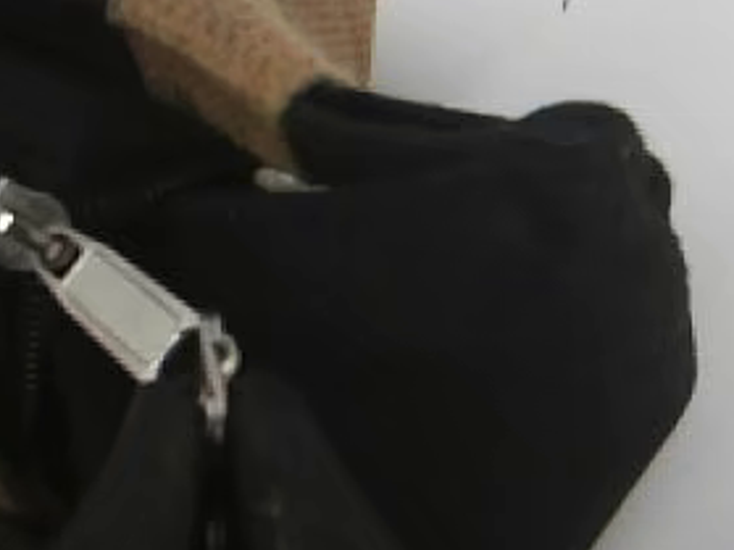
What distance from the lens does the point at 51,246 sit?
0.451 feet

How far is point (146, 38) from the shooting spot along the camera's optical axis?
14.4 centimetres

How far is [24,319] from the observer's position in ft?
0.46

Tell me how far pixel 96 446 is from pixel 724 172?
0.22m

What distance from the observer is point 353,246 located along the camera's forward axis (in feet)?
0.48

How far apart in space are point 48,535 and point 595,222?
2.71 inches

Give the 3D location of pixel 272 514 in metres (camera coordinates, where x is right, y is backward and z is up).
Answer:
(-0.007, -0.094, -0.017)

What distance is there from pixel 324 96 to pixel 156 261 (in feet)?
0.09

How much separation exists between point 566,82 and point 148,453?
25.1 centimetres

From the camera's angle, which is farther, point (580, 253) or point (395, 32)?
point (395, 32)

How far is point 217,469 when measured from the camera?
107 millimetres

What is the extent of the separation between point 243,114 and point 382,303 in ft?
0.09

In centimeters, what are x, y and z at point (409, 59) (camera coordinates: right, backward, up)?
(1.1, -34.0, 5.7)

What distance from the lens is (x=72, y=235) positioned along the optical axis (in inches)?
5.44

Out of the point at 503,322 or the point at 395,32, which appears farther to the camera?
the point at 395,32

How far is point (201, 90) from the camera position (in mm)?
145

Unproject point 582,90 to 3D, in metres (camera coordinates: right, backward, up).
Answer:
(0.055, -0.335, 0.047)

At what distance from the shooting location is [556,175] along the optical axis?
13.7cm

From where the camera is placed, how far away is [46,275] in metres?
0.14

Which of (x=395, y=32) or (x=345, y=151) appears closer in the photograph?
(x=345, y=151)

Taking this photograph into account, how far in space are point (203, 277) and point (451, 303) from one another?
29 mm
